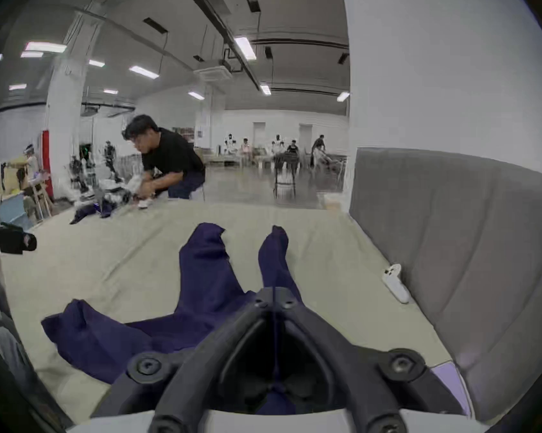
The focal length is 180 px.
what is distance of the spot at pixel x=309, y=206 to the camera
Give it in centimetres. approximately 280.4 centimeters
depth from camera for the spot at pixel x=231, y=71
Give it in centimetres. approximately 472.7 centimeters
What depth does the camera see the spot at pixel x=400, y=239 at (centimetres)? approximately 47.0 centimeters
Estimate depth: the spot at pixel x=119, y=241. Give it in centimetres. approximately 54.9 centimeters
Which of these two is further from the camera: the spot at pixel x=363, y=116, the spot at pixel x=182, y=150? the spot at pixel x=182, y=150
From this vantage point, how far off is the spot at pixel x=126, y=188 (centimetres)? approximately 92.6 centimeters
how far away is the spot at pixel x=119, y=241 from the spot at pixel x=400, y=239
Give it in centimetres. approximately 99.6 centimeters
